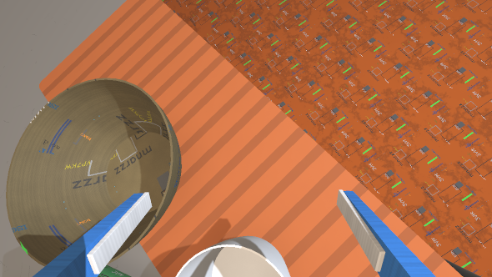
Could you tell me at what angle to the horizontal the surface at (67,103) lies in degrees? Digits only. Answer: 74
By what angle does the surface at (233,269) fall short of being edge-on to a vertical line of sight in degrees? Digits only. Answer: 90
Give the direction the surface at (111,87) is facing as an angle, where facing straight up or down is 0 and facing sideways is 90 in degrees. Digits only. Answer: 73
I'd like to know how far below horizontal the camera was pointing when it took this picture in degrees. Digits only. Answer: 72
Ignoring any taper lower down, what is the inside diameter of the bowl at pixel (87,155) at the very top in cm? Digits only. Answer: 16.9
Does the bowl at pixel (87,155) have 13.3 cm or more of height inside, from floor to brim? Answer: no
